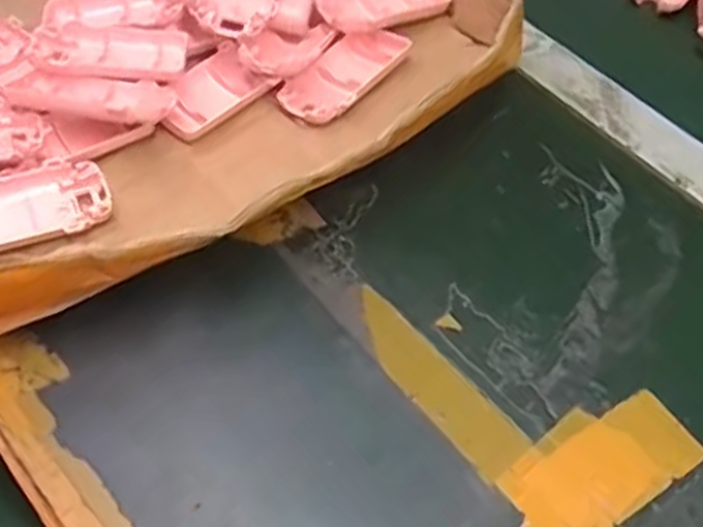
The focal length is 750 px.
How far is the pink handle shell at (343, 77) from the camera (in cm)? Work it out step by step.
Edge pixels: (292, 114), (396, 33)
Actual span ≈ 8.6 cm
Span in pixels = sqrt((396 - 292)^2 + (114 - 33)^2) = 132 px
Depth = focal length * actual span / span in pixels = 750 * 8.6 / 132 = 48.9 cm
